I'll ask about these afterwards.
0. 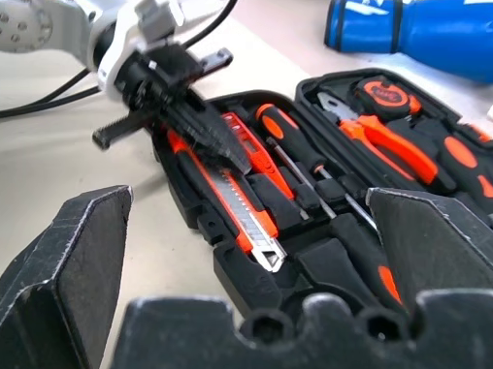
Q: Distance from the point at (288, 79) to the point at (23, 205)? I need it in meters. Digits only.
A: 0.300
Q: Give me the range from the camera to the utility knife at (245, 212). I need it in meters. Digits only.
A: 0.264
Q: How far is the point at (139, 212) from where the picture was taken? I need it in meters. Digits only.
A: 0.277
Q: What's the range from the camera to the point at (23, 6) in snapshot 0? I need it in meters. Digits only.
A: 0.236
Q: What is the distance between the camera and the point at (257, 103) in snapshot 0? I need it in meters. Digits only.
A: 0.360
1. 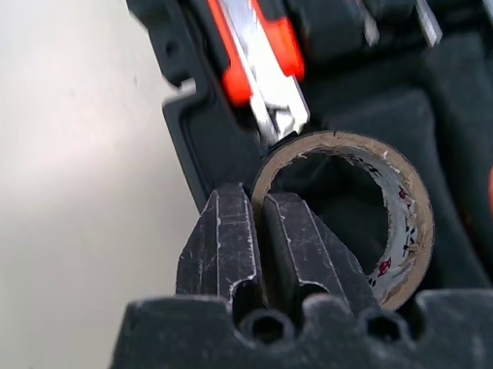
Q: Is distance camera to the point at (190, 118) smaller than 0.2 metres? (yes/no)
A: yes
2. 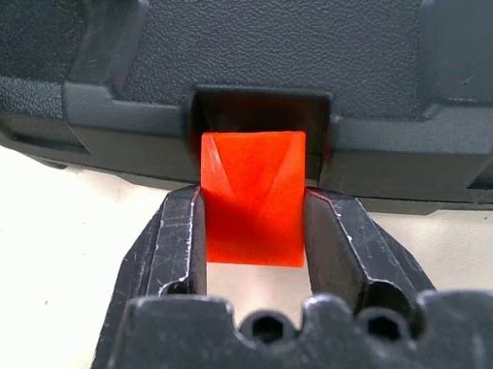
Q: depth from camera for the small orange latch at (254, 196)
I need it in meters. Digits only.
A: 0.098
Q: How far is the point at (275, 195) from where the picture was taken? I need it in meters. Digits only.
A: 0.097
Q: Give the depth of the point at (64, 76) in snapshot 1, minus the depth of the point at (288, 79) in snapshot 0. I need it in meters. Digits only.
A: -0.273
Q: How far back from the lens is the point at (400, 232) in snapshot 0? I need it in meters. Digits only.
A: 0.089
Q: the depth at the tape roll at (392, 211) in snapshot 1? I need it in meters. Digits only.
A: 0.126
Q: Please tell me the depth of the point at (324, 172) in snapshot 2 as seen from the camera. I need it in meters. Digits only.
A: 0.114
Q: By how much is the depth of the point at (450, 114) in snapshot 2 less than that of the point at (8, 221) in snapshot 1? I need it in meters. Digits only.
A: 0.056
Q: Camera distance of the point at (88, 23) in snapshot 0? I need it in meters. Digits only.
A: 0.250
